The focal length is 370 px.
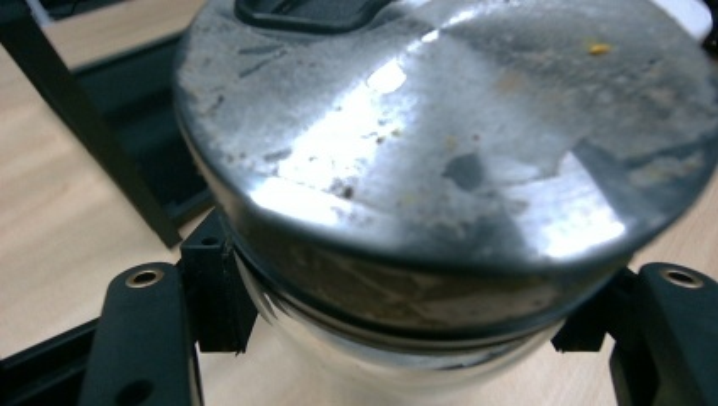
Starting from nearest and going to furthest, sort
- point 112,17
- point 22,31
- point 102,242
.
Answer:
1. point 22,31
2. point 102,242
3. point 112,17

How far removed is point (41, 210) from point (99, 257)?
0.189 ft

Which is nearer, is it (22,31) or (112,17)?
(22,31)

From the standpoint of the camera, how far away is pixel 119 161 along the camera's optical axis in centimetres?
14.3

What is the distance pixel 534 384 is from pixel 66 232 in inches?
10.24

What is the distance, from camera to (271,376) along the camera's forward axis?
0.168m

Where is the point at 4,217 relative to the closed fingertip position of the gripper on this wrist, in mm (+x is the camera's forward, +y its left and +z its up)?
(103, 218, -6)

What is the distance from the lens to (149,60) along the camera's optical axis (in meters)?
0.319

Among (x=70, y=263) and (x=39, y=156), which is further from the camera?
(x=39, y=156)

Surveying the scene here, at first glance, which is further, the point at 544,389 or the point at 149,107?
the point at 149,107

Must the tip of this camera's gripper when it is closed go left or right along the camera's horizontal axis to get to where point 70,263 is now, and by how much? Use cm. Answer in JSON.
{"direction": "left", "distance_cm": 16.6}

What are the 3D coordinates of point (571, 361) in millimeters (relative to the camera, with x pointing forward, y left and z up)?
(174, -101, -75)

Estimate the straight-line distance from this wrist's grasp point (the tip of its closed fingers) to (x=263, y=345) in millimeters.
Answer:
108

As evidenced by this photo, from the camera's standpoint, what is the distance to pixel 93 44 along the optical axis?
0.347 metres

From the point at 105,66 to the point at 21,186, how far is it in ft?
0.430

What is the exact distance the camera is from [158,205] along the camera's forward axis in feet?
0.568

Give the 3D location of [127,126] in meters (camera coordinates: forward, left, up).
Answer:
(0.256, 0.162, 0.055)

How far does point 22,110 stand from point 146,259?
7.42 inches

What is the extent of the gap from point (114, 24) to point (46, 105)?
0.145 m

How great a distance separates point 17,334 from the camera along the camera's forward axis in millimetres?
173

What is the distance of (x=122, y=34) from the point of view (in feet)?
1.191

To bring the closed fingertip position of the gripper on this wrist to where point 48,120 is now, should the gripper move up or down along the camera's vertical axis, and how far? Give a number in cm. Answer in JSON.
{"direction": "up", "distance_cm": 6.3}

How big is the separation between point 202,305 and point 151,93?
263mm

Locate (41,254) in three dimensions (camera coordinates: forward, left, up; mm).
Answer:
(200, 174, -28)

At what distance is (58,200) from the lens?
0.732 ft

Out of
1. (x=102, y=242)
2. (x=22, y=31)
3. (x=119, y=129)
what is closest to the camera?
(x=22, y=31)

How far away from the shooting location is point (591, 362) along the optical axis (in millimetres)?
174
